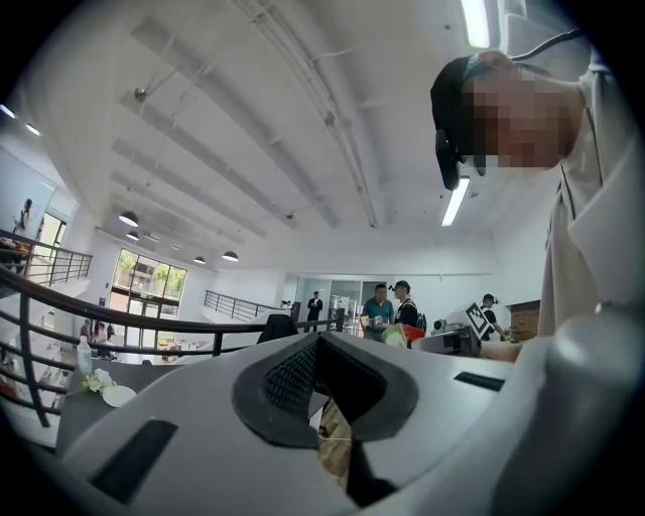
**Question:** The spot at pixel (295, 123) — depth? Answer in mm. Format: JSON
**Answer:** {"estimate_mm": 1834}

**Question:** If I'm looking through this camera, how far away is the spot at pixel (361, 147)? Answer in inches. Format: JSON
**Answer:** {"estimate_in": 75.7}

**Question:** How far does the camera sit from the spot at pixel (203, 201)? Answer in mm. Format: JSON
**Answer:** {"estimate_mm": 3662}

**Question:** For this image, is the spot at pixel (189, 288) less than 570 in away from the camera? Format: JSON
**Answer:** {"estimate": true}

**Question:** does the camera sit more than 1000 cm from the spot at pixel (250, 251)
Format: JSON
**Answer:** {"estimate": false}

